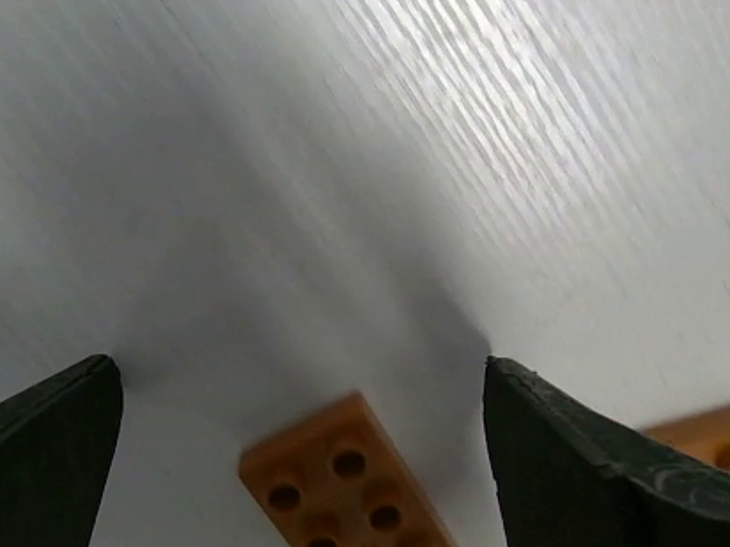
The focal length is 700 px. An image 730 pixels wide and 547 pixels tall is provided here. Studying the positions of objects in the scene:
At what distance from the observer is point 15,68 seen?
12.8 centimetres

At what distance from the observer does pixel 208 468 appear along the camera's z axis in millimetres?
158

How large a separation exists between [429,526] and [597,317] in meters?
0.061

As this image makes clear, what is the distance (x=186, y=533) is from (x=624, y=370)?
0.358ft

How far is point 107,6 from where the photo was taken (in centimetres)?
12.6

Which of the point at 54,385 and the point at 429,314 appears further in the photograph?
the point at 429,314

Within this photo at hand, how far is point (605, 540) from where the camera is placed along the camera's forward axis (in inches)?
3.30

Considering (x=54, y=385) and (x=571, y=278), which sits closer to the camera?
(x=54, y=385)

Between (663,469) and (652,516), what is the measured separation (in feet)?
0.051

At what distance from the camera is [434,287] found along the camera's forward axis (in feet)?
0.490

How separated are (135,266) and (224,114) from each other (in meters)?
0.036

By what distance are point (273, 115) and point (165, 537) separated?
10.3cm

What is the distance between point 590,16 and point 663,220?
0.147 ft

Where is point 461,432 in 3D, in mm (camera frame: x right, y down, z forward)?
(22, 37, 161)

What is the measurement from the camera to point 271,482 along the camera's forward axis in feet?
0.491

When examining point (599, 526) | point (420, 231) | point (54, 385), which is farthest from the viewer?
point (420, 231)

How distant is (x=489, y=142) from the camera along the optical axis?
0.141m

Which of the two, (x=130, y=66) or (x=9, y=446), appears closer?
(x=9, y=446)

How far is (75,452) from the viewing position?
0.394ft

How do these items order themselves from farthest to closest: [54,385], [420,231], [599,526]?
[420,231], [54,385], [599,526]

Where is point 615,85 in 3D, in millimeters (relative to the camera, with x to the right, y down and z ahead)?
(49, -37, 140)

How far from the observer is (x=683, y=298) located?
155mm

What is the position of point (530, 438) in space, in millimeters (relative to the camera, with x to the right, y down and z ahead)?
(27, 27, 114)
